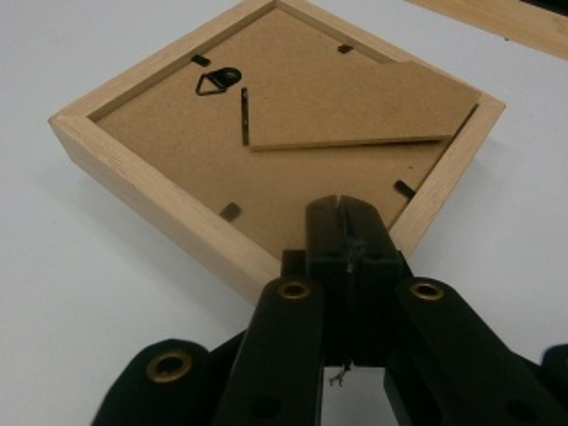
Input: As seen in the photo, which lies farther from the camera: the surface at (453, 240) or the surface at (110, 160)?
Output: the surface at (453, 240)
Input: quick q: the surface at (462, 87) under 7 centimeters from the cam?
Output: no
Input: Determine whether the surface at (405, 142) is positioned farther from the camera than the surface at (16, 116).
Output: no
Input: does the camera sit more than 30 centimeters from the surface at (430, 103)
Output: no
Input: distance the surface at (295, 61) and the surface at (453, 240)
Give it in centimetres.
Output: 10 centimeters
